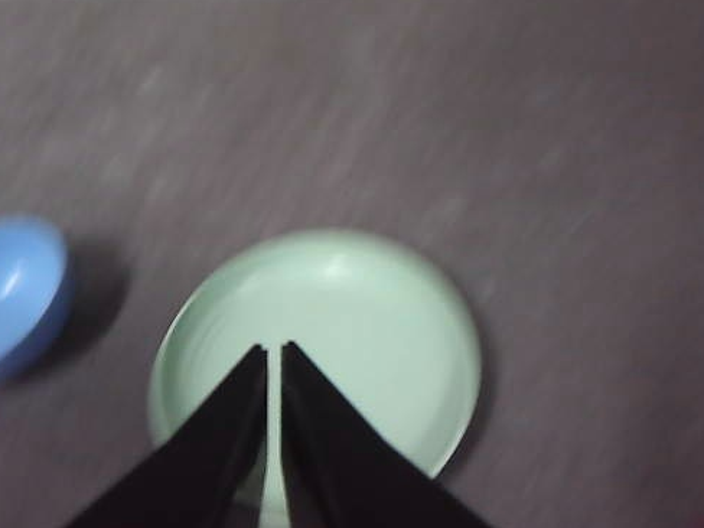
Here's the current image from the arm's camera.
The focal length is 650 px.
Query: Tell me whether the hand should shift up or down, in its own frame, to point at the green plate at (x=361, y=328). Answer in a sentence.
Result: You'd move down.
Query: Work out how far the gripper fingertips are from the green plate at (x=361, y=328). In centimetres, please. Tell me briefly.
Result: Approximately 31.7 centimeters.
